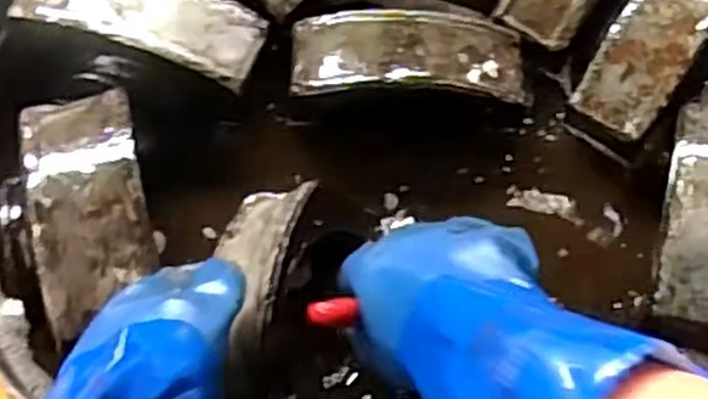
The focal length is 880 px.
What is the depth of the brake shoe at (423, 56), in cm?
60.8
